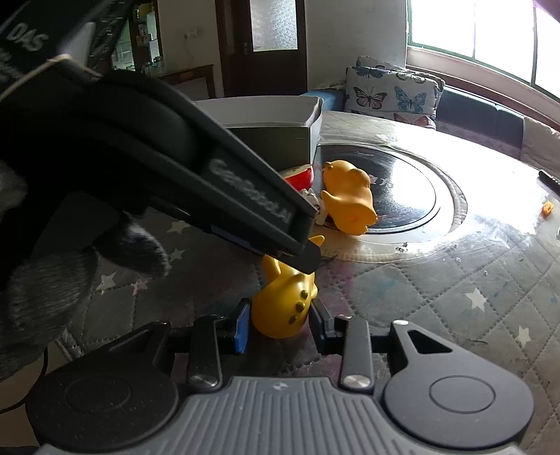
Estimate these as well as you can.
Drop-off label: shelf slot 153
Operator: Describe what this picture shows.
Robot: A black robot gripper is at a yellow-orange toy on a table with a grey star-patterned covering, with another similar toy, a white box and a cushioned bench farther back.
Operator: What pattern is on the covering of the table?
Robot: It has a quilted diamond pattern with pale stars.
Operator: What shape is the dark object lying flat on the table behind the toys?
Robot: It is round, like a disc.
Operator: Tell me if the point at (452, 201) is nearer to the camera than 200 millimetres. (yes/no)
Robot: no
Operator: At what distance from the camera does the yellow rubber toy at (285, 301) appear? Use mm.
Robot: 129 millimetres
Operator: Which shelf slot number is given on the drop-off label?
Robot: Slot 153
